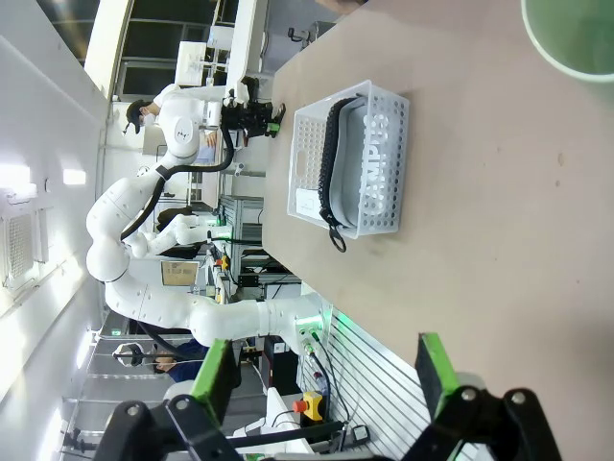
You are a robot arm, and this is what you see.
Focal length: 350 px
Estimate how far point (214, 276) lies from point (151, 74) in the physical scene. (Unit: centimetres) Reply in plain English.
Best guess: 457.1 centimeters.
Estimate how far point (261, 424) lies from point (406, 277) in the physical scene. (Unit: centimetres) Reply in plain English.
Best guess: 99.9 centimeters.
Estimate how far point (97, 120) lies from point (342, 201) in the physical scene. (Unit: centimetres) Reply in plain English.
Best guess: 539.7 centimeters.
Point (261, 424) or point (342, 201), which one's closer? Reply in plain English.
Looks like point (342, 201).
